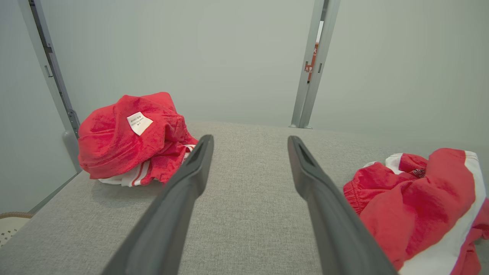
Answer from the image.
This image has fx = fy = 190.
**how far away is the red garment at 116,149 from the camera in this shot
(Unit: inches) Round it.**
9 in

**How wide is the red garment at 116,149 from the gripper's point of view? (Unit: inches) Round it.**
7 in

